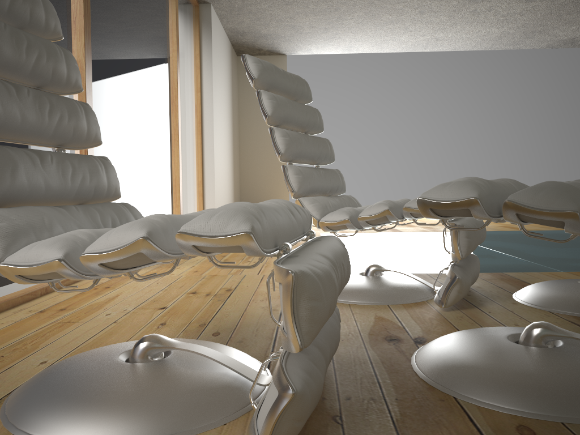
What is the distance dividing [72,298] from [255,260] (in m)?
1.22

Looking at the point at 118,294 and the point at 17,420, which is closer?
the point at 17,420

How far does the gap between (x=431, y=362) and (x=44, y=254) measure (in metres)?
0.83

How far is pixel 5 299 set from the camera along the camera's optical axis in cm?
186

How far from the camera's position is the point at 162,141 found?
156 inches

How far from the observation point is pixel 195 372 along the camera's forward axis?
1006 mm

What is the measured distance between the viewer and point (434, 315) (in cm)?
165

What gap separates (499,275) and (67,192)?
1976mm

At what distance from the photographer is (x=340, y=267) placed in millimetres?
1016

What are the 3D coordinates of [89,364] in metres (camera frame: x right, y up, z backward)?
(-0.42, -0.34, -1.05)

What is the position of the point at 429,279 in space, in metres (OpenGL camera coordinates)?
(0.64, -0.35, -2.31)

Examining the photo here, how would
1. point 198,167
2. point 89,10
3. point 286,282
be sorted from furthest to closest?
point 198,167 > point 89,10 > point 286,282

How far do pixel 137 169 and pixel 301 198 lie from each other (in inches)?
71.5

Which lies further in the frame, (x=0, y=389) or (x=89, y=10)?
(x=89, y=10)

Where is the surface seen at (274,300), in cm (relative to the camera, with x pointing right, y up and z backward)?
(-6, -37, -191)

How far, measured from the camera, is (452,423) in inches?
34.9

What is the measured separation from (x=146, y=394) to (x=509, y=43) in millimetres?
7459

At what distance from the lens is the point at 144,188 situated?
11.5ft

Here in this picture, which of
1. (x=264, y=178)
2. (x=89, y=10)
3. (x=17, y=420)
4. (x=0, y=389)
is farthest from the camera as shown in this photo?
(x=264, y=178)

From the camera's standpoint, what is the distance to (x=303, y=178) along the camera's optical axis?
1.96 meters

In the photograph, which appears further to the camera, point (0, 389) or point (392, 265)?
point (392, 265)

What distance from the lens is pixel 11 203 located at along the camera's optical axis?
101cm

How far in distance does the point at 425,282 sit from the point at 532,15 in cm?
525
